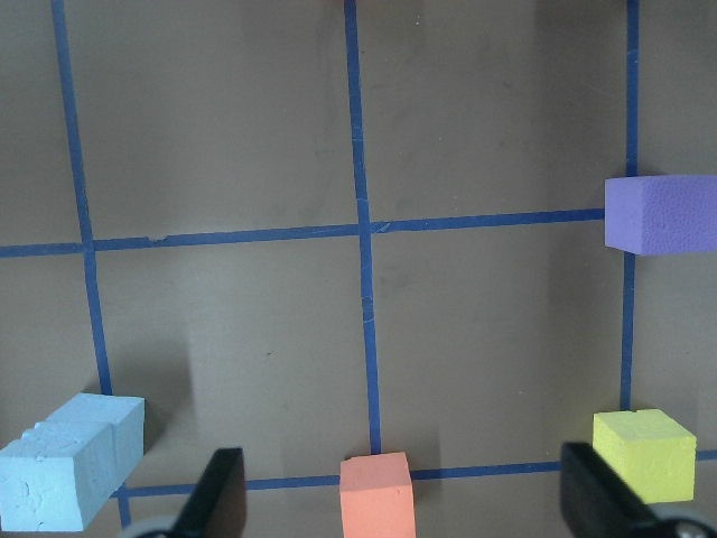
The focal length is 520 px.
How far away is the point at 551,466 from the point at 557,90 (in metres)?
0.35

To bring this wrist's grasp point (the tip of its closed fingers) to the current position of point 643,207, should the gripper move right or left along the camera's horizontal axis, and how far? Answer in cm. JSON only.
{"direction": "right", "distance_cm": 20.6}

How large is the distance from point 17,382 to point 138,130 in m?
0.26

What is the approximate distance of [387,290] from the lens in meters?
0.47

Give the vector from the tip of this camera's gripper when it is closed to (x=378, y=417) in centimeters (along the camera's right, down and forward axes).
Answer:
(0.5, 8.2, 33.2)

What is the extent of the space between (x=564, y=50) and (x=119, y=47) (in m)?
0.37

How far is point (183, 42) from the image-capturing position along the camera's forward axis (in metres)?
0.43

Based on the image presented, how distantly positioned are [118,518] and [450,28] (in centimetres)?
54.8

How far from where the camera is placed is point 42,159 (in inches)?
17.66

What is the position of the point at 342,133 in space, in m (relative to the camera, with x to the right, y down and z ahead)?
(-0.016, -0.116, 0.449)

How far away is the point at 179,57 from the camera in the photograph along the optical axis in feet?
1.43

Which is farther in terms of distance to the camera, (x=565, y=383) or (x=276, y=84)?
(x=565, y=383)

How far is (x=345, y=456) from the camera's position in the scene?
49.8cm

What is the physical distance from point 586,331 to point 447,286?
136mm

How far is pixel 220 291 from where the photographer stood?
47.0 centimetres

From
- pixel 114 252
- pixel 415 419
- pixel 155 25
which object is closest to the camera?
pixel 155 25

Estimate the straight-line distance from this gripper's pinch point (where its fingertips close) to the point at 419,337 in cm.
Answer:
32.3

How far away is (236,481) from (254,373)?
353 mm

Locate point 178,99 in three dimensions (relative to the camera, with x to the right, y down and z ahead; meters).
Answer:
(-0.155, -0.144, 0.442)

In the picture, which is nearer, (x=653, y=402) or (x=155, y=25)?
(x=155, y=25)

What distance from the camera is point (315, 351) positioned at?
48.0cm

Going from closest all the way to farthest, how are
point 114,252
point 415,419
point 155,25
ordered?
point 155,25, point 114,252, point 415,419

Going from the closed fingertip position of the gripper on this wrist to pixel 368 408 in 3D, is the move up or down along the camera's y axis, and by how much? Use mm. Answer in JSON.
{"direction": "down", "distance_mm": 74}

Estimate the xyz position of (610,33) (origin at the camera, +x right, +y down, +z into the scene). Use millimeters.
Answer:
(211, -199, 439)

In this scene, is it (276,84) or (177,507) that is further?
(177,507)

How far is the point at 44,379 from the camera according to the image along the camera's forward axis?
0.48m

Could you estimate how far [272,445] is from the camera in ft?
1.62
